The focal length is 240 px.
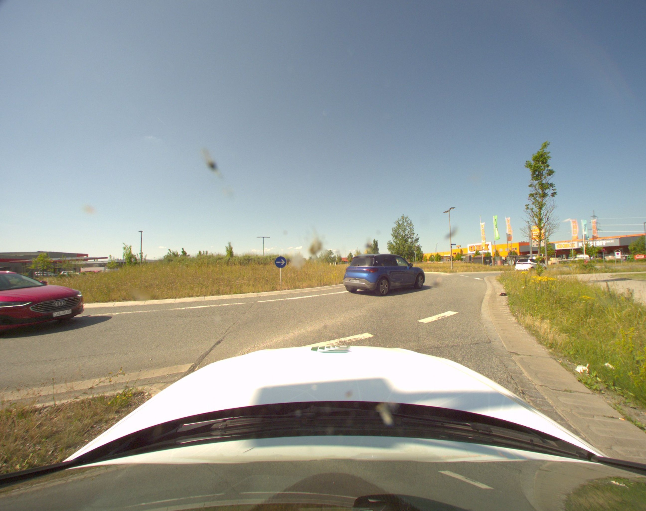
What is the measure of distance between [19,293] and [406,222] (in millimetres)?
51512

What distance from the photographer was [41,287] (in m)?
6.37

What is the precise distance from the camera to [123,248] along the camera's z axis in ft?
149

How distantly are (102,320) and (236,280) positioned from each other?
265 inches

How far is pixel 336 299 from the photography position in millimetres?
8653

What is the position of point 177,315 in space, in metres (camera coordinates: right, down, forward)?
(-4.25, 1.72, 6.87)

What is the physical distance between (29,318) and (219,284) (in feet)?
21.8

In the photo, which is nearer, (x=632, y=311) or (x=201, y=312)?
(x=632, y=311)

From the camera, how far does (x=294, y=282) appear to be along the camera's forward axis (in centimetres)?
1251

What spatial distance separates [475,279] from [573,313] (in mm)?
10699

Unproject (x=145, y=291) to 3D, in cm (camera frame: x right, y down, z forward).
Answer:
(-732, 148, 971)

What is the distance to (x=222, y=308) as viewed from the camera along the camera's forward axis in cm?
746

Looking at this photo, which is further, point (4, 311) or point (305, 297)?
point (305, 297)

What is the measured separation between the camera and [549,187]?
1083 cm

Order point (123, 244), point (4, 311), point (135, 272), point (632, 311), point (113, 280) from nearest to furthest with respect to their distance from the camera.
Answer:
point (632, 311)
point (4, 311)
point (113, 280)
point (135, 272)
point (123, 244)

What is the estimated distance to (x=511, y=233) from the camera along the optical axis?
147 feet

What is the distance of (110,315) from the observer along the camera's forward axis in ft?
23.2

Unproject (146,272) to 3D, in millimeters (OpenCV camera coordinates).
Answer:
(-10779, 1059, 14399)

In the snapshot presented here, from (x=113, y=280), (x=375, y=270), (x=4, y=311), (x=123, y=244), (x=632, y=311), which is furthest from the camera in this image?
(x=123, y=244)

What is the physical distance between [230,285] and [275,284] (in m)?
2.62

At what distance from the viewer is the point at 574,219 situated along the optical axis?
51.4m

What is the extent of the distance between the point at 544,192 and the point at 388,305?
9.61 m

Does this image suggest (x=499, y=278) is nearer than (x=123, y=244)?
Yes
